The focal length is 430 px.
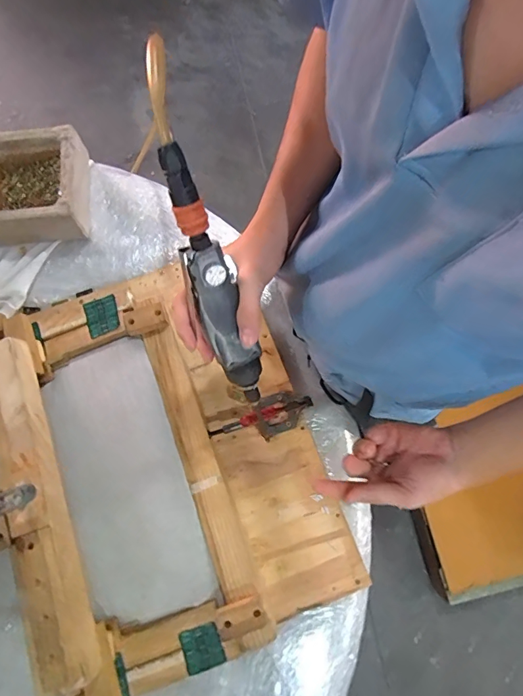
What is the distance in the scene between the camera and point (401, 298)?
0.984 feet

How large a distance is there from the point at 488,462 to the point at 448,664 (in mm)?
1226

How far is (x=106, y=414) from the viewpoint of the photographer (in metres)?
0.596

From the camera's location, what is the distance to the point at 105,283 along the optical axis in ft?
2.270

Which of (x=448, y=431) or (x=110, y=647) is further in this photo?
(x=110, y=647)

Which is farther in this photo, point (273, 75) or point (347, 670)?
point (273, 75)

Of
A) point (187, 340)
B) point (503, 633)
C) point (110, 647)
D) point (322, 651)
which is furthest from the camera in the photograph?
point (503, 633)

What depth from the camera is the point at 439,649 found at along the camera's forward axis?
1288mm

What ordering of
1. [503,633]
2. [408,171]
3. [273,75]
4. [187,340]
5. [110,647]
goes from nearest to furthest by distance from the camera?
[408,171], [187,340], [110,647], [503,633], [273,75]

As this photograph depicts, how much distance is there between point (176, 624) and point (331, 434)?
0.323 m

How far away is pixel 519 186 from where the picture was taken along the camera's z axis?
18.4 cm

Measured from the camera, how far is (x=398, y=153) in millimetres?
226

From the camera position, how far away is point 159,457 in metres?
0.573

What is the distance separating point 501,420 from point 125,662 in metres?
0.517

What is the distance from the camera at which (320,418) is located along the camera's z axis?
25.90 inches

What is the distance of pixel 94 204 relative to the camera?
0.731 m

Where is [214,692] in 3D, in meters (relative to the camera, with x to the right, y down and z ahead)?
(-0.062, 0.452, 0.569)

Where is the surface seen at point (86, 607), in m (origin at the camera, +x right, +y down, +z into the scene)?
(-0.206, 0.304, 0.503)

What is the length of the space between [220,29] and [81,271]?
5.218ft

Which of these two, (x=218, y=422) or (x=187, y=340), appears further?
(x=218, y=422)

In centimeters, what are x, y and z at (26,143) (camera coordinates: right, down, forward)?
(-38.6, -33.6, 68.5)

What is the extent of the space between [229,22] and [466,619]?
7.703ft

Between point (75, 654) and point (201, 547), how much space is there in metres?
0.171
